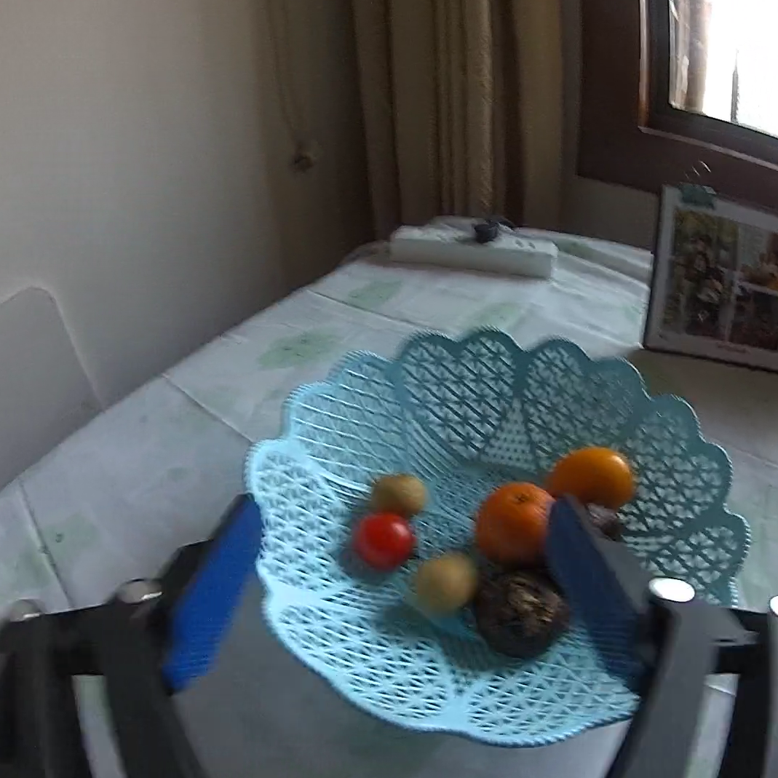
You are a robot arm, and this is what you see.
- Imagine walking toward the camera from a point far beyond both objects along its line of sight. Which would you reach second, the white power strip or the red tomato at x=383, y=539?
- The red tomato
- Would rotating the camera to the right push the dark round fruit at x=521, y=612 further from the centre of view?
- No
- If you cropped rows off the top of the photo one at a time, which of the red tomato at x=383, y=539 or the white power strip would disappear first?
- The white power strip
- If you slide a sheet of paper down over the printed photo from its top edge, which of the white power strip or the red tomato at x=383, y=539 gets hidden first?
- The white power strip
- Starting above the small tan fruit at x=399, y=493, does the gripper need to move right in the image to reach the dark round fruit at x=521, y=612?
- Yes
